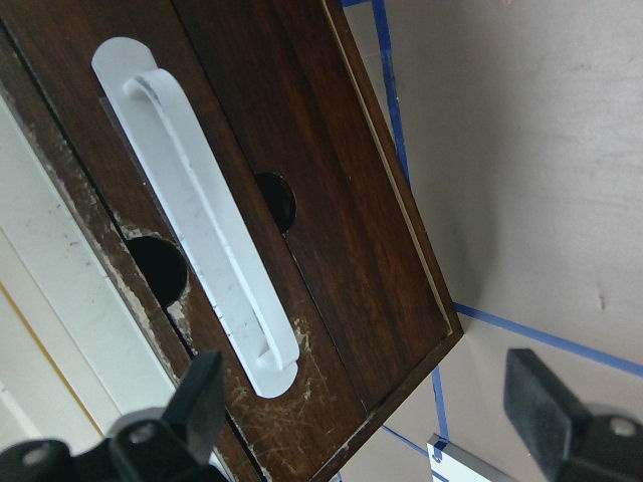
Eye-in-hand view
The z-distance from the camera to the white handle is 9.2 inches.
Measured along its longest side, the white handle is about 8.0 inches.
